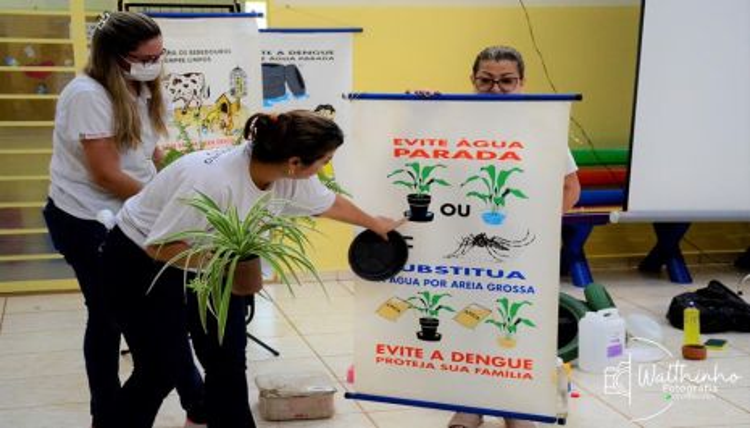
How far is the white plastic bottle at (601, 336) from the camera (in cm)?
393.8
